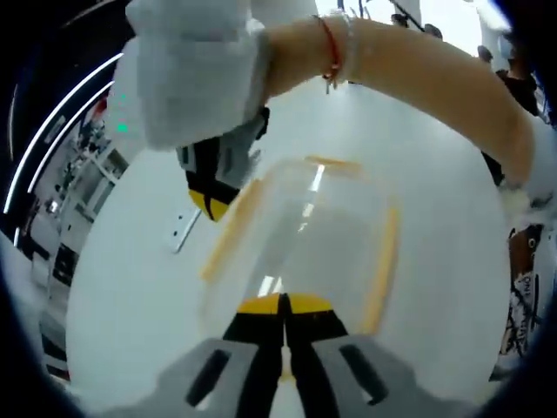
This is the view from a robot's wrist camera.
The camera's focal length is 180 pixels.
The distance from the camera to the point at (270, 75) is 9.1 centimeters.
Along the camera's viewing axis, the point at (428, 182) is 22.4 centimeters out.
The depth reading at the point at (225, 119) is 7.0 centimeters.
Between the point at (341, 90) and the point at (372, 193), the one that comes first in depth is the point at (372, 193).
